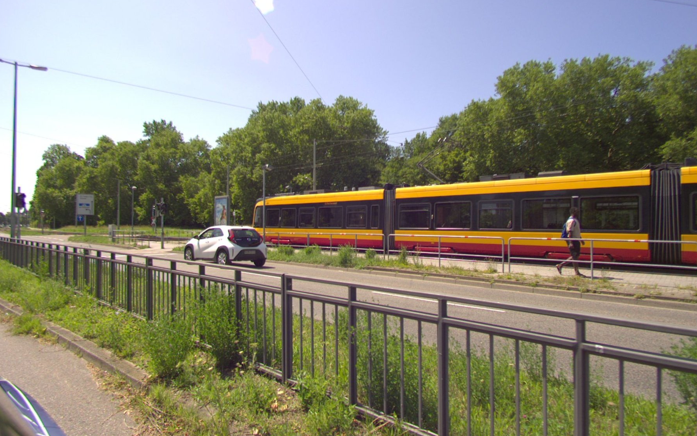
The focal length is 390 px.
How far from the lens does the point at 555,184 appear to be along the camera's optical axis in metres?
15.1

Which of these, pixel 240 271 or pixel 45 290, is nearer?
pixel 45 290

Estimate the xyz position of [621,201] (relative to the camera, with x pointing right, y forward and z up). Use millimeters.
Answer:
(10772, 15588, 610)

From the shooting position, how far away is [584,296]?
8.65 meters

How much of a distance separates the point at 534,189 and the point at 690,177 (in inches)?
182

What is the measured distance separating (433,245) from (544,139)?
121 feet

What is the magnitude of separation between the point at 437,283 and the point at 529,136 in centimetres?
4420

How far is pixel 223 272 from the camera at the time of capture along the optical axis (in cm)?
1286

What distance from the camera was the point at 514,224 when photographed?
16.0 metres

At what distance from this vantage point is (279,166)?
73.4m

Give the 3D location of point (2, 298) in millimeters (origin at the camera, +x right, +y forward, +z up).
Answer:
(-6485, 7171, -1455)

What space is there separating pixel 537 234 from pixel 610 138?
1627 inches

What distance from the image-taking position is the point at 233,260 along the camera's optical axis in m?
13.3

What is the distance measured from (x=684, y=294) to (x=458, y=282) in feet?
15.3

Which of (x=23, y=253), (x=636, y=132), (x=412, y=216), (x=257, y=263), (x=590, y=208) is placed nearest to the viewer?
(x=23, y=253)

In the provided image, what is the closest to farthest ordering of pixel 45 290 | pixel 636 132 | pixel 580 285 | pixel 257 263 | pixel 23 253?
pixel 45 290 → pixel 580 285 → pixel 23 253 → pixel 257 263 → pixel 636 132

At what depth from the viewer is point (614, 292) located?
8.48 m

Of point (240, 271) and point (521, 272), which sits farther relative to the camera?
point (240, 271)

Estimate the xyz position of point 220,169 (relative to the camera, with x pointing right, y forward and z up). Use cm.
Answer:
(-2496, 7508, 907)

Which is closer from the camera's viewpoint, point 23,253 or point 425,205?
point 23,253

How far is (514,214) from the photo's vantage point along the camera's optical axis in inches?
632

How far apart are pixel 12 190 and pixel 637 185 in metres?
25.3

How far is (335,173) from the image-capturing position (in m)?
66.1
